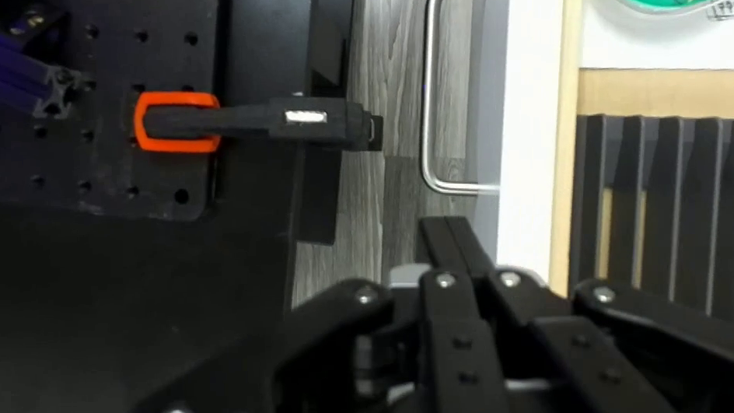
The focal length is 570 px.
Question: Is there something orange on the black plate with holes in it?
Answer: Yes, an orange part.

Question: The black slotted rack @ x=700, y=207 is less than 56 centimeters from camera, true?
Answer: yes

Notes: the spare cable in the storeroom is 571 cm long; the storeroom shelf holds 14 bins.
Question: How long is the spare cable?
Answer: 571 cm

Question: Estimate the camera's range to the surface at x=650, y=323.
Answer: 11.3 centimeters

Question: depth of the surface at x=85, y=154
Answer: 27.3 centimeters

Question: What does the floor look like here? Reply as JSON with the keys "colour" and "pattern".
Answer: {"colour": "grey", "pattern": "wood planks"}

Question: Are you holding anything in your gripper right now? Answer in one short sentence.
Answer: No, I don't see anything held in my gripper.

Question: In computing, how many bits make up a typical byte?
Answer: Eight bits

